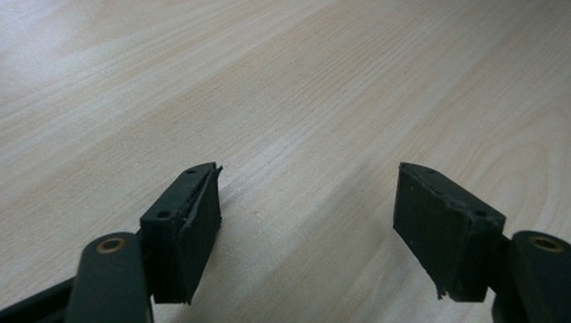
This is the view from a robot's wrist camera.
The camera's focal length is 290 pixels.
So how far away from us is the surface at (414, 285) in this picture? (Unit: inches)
around 4.0 inches
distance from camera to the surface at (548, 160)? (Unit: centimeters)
around 13.2 centimeters
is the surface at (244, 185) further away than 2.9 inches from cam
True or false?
true
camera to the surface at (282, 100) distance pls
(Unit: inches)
around 5.2 inches
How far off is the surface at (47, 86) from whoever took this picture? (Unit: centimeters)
around 12.3 centimeters
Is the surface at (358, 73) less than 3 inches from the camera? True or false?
false
